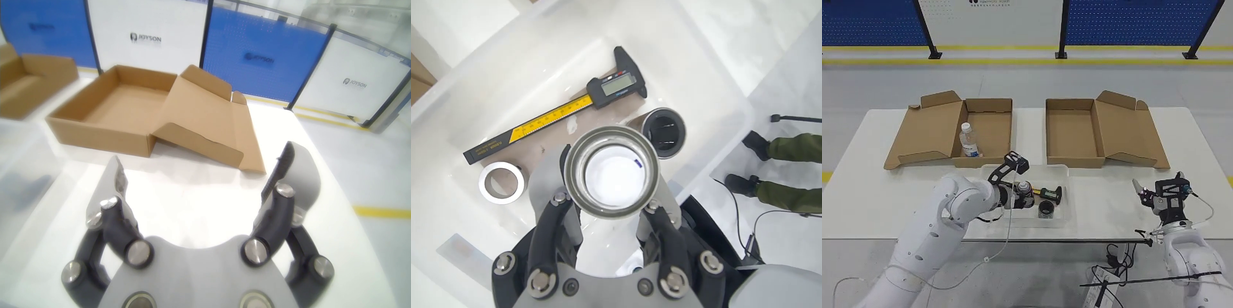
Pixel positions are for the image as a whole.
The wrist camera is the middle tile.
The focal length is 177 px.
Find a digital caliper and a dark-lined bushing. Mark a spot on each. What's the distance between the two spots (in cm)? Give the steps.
Digital caliper: at (558, 110), depth ≈ 21.1 cm
Dark-lined bushing: at (663, 137), depth ≈ 18.9 cm
Difference across the image ≈ 12.6 cm
Depth difference = 21.1 - 18.9 = 2.2 cm
Distance = √(difference across the image² + depth difference²) = √(12.6² + 2.2²) = 12.8 cm
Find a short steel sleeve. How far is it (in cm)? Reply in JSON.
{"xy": [571, 177], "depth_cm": 9.3}
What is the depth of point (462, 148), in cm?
20.1
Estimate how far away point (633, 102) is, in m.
0.237
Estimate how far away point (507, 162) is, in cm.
19.6
